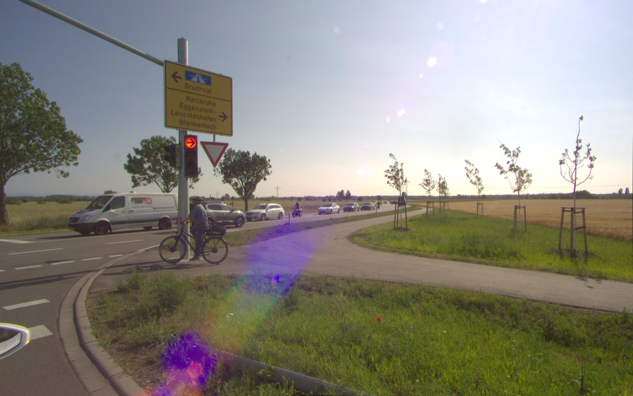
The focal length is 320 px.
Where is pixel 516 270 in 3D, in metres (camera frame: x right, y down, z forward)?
(5.66, 1.80, 9.17)

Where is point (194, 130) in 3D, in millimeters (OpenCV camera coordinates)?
(-3502, -2028, 9246)

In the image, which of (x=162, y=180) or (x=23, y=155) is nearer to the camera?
(x=23, y=155)

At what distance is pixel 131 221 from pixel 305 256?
43.4 ft

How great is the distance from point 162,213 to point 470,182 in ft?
102

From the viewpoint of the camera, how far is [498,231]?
70.6ft

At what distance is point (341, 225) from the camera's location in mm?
24765

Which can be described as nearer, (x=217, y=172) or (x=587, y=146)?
(x=587, y=146)

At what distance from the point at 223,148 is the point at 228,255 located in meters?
3.12

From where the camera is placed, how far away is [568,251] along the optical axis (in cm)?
1266

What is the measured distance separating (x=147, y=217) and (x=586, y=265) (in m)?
20.8

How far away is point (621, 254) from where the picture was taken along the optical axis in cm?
1179

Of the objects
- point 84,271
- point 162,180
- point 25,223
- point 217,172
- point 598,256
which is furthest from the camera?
point 217,172

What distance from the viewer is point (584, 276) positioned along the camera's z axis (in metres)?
8.53

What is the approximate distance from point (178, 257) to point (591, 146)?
47.8ft

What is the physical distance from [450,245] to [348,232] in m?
8.01

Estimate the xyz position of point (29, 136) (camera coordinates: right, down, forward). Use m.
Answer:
(-22.13, -4.98, 24.91)

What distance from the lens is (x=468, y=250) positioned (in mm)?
11234

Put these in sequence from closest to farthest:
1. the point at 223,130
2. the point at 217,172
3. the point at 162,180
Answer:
the point at 223,130 → the point at 162,180 → the point at 217,172

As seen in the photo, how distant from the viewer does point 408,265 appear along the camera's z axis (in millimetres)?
9431

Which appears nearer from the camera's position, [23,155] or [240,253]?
[240,253]

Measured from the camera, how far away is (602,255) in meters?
11.6

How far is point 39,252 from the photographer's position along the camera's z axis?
421 inches
